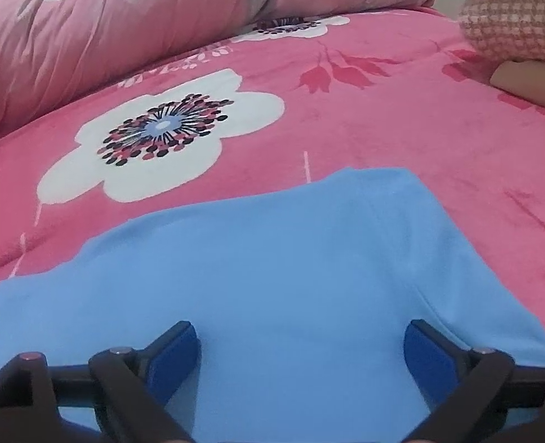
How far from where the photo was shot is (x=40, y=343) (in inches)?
6.60

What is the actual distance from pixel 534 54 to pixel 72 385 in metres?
0.43

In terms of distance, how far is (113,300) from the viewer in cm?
18.5

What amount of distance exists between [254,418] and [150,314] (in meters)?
0.07

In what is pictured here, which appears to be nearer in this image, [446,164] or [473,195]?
[473,195]

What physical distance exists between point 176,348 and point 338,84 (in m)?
0.36

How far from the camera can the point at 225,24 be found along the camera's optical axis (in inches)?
24.73

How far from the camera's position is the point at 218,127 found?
371 mm

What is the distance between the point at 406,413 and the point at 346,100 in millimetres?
323

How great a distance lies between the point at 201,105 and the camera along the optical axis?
41.9 cm

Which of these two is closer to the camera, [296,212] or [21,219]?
[296,212]

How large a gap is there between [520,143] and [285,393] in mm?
263

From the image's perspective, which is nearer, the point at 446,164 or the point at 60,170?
the point at 446,164

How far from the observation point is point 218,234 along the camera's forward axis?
0.20 m

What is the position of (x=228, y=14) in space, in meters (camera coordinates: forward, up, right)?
(0.618, 0.340, -0.077)

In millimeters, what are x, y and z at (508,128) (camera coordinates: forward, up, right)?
(297, 78, 195)

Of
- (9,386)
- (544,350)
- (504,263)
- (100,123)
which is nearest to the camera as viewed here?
(9,386)

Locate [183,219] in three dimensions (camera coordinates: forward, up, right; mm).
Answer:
(218, 1, -48)

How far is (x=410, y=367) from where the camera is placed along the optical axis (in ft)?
0.42

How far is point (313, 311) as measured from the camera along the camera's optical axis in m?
0.16

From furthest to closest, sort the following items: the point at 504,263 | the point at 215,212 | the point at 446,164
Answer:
the point at 446,164
the point at 215,212
the point at 504,263

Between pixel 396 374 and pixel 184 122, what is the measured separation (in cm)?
32.5

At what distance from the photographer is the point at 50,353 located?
0.509 feet
